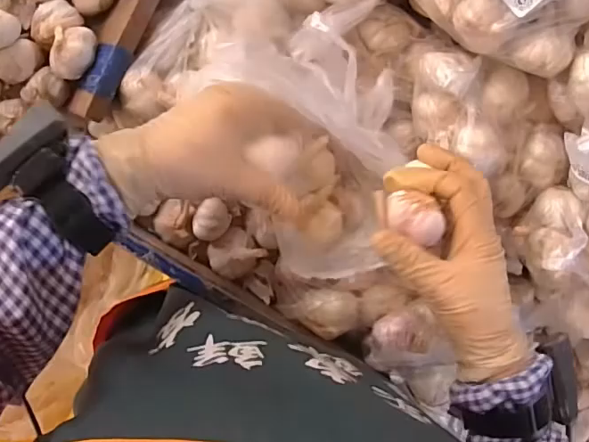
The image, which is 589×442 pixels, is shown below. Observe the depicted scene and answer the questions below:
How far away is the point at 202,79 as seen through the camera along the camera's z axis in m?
0.396

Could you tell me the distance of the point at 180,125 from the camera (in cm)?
35.3

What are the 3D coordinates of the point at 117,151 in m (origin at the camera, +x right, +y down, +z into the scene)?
(-0.110, -0.043, 0.329)

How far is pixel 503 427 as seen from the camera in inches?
14.00

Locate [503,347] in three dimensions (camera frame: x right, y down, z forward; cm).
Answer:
(14.1, 8.4, 34.2)

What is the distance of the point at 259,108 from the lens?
37.3 centimetres

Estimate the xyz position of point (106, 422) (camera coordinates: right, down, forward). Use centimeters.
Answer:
(-8.4, 9.0, 22.3)

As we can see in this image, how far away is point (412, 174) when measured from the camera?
375 mm

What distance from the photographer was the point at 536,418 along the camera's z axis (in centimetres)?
34.7

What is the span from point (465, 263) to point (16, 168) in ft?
0.957

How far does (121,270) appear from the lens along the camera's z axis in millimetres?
759

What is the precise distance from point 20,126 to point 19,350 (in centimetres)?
14.6

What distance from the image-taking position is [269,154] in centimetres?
38.1

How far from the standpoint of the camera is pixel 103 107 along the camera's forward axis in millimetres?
437
